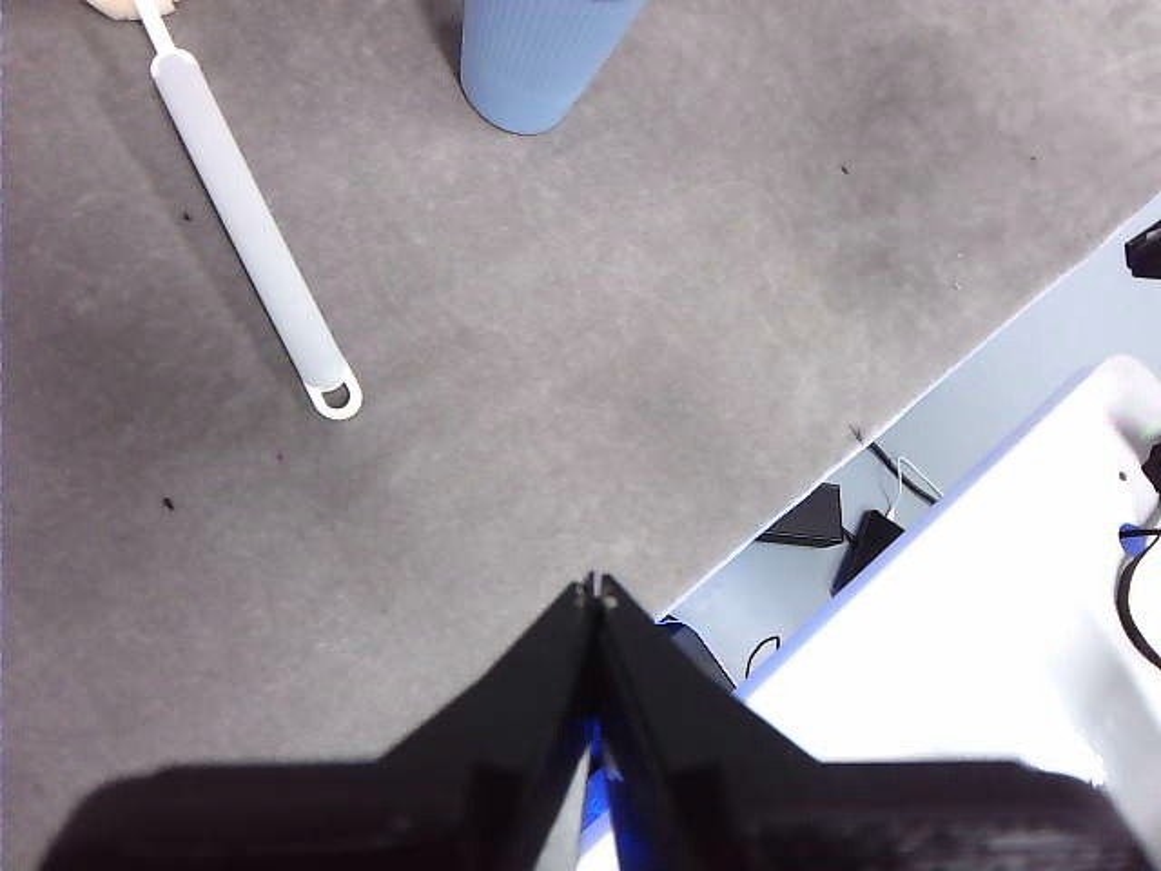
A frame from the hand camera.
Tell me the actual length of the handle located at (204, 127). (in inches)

It's about 6.6 inches long.

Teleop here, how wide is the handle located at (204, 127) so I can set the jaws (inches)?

0.7 inches

